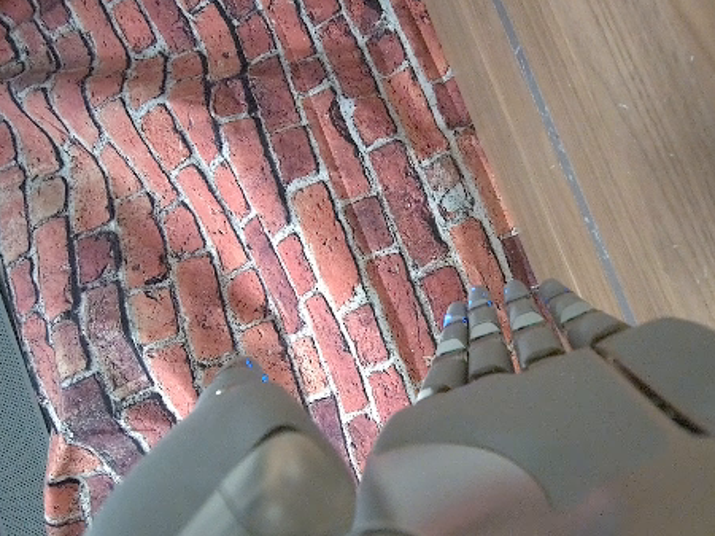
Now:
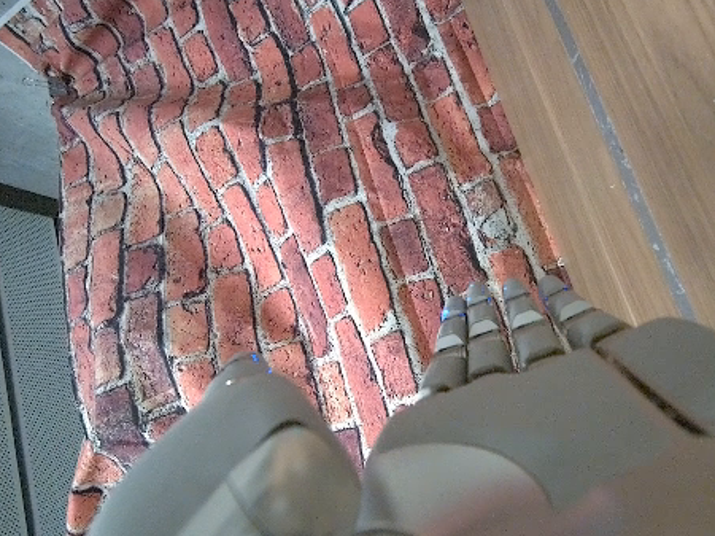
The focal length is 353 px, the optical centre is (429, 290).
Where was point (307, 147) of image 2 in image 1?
[263, 125]
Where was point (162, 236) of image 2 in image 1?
[114, 222]
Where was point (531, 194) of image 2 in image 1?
[486, 169]
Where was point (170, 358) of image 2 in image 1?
[139, 346]
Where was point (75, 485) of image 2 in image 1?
[50, 478]
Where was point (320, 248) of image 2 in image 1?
[285, 229]
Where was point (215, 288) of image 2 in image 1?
[178, 273]
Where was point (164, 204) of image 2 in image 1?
[111, 188]
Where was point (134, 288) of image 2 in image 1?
[89, 278]
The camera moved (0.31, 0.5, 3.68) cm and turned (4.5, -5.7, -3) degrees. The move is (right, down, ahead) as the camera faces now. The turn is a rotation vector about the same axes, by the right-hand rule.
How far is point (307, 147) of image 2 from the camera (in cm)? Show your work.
Match in image 1: (263, 125)
Lens distortion: small, but non-square pixels can throw off triangulation
Depth ≈ 59.1 cm
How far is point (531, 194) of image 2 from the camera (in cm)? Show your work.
Match in image 1: (486, 169)
Lens distortion: small, but non-square pixels can throw off triangulation
Depth ≈ 55.3 cm
